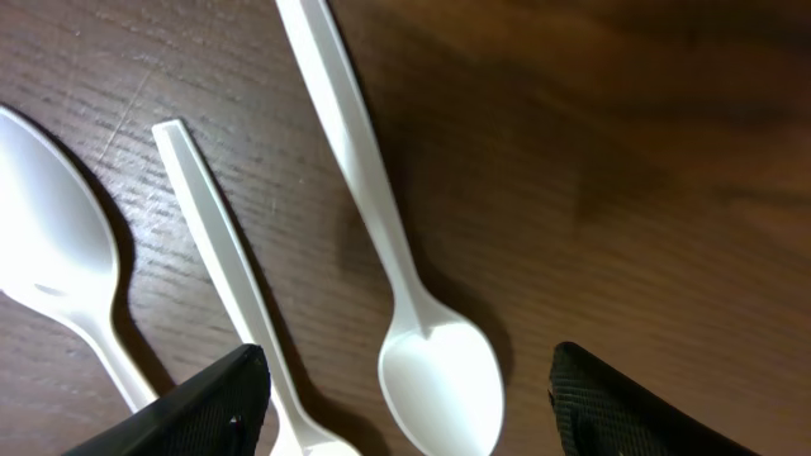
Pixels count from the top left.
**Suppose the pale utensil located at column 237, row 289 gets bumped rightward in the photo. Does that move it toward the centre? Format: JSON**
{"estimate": "yes"}

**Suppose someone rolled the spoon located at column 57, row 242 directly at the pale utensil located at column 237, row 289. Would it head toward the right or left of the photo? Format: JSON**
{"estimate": "right"}

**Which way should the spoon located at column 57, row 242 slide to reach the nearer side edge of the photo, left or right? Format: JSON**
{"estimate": "left"}

